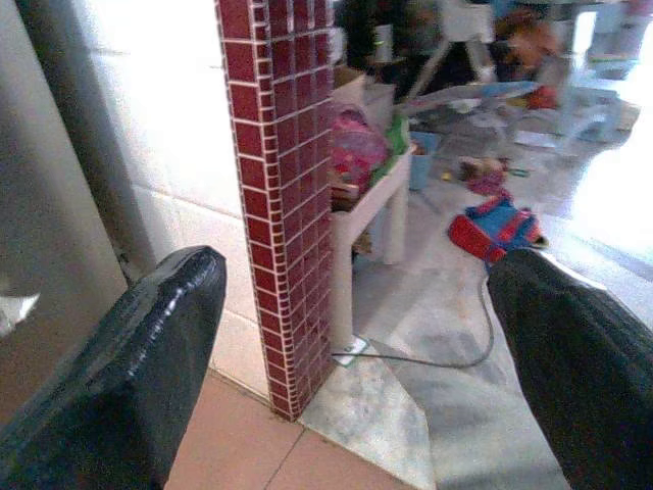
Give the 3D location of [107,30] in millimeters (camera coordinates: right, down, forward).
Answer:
(-338, -321, 641)

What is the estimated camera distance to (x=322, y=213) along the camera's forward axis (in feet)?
2.549

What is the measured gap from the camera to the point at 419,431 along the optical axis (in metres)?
0.853

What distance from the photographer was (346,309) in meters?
0.988

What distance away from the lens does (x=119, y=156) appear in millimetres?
788

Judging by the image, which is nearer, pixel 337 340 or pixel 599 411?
pixel 599 411

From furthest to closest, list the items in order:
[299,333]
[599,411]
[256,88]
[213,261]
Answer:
[299,333]
[256,88]
[213,261]
[599,411]

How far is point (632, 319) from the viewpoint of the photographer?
0.066m

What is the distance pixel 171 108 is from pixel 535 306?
667 millimetres

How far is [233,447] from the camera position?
2.786ft

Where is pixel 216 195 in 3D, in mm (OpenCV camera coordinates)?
(-180, -70, 686)

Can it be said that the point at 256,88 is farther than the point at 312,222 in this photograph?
No

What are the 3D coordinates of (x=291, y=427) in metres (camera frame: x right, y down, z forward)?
(-0.074, 0.403, 0.882)

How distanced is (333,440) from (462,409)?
0.926 ft

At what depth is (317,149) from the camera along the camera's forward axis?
2.270ft

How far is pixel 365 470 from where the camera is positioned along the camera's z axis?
810mm

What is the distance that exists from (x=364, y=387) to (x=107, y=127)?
2.460 feet

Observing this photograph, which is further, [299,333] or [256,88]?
[299,333]

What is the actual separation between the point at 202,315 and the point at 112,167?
852 mm

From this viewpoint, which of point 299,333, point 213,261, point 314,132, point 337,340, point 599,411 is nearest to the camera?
point 599,411

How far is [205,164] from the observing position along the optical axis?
66.5cm

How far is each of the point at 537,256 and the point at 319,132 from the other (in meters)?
0.620

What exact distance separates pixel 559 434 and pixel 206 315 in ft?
0.234
